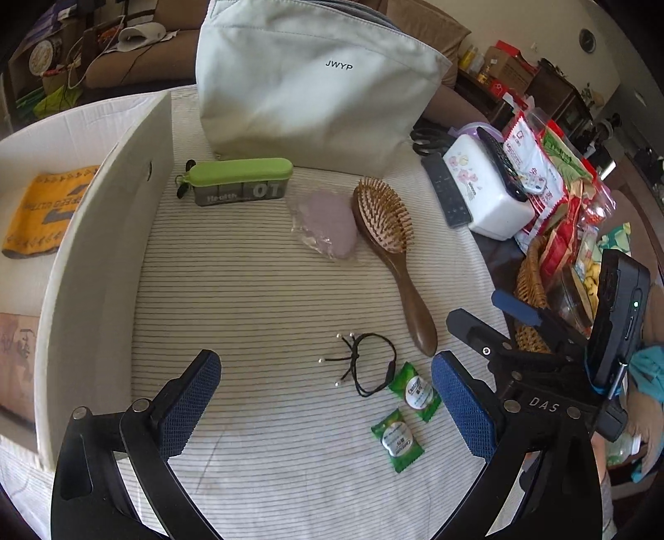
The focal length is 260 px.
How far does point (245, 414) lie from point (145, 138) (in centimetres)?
24.2

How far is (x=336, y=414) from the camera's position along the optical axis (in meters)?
0.19

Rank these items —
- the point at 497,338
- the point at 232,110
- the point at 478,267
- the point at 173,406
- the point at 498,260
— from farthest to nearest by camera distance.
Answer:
the point at 498,260
the point at 478,267
the point at 232,110
the point at 497,338
the point at 173,406

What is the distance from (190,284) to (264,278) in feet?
0.22

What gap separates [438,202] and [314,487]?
411 mm

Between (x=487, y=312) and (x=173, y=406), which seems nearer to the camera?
(x=173, y=406)

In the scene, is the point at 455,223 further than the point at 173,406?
Yes

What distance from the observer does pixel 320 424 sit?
0.18 meters

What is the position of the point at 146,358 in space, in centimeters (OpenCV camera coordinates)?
(-14.4, 6.6, 16.0)

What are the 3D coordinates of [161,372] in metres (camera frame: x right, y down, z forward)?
(-0.130, 0.076, 0.160)

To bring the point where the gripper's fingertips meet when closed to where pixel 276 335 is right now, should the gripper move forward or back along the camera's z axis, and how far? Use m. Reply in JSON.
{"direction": "forward", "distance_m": 0.076}

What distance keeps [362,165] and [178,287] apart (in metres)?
0.27

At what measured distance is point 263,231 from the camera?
25.1 centimetres

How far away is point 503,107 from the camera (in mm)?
882

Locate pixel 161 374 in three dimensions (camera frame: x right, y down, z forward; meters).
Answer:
(-0.130, 0.077, 0.159)

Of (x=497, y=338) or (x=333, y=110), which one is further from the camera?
(x=333, y=110)

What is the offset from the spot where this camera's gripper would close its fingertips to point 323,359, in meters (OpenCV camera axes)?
(-0.002, 0.035, 0.075)

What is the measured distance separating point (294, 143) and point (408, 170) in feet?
0.70

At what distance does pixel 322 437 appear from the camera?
176 mm

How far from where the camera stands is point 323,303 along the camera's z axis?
0.23 metres

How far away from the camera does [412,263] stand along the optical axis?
0.960 ft

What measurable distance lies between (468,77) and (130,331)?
72.00 inches

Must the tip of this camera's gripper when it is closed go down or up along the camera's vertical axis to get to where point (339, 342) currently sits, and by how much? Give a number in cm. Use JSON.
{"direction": "down", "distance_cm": 2.4}

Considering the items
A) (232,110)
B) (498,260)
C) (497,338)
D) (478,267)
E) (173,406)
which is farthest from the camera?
(498,260)

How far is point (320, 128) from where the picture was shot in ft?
0.86

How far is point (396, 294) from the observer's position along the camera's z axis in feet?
0.86

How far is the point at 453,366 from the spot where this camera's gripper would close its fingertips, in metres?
0.07
